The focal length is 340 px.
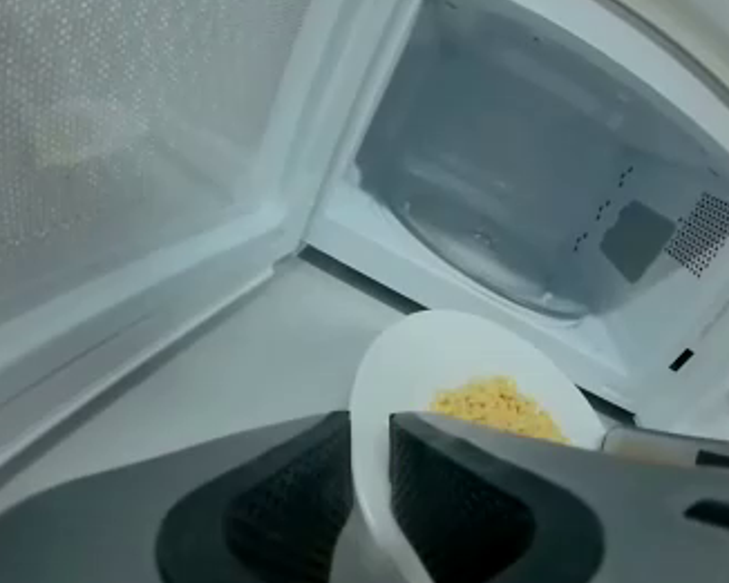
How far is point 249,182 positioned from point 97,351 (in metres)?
0.102

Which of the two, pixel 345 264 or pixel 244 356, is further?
pixel 345 264

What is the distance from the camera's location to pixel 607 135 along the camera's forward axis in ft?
1.146

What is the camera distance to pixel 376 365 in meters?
0.133

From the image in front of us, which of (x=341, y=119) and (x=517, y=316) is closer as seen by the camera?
(x=341, y=119)

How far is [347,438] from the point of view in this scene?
4.04 inches

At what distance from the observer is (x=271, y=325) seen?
0.201m

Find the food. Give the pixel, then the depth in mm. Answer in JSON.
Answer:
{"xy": [499, 405], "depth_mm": 146}

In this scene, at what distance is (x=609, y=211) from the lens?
14.39 inches

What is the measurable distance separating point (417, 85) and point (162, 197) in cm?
37.9

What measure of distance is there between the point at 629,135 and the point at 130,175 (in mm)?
469

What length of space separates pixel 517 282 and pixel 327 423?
9.75 inches

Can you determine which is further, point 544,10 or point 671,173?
point 671,173

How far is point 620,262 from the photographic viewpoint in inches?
12.11

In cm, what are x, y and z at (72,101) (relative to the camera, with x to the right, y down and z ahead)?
(-7.5, -4.6, 6.2)

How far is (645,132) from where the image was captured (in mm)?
279

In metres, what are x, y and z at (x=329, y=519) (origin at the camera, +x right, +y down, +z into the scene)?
(-0.011, 0.071, 0.095)

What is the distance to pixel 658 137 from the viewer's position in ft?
0.862
